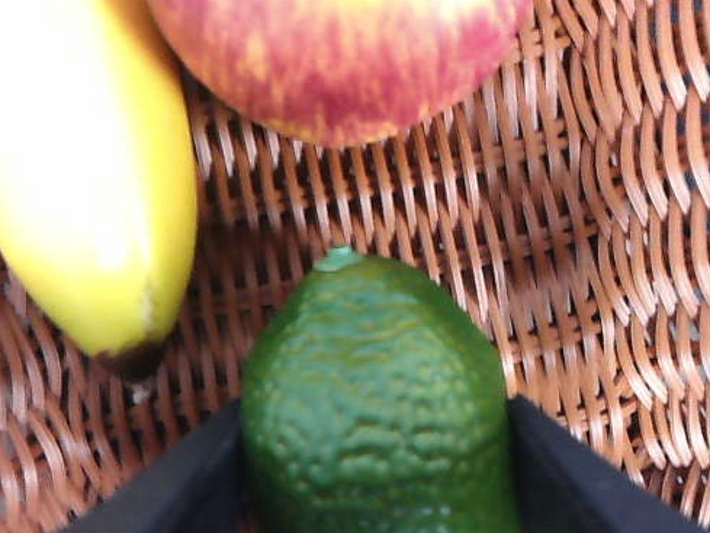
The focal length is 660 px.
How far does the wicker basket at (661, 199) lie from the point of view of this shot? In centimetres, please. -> 14.0 cm
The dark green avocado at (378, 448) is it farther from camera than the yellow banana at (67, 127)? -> no
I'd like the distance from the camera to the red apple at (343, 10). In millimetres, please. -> 96 mm
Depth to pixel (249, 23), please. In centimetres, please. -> 9.9 cm
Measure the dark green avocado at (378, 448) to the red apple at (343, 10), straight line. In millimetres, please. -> 63 mm
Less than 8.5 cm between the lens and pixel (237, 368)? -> no
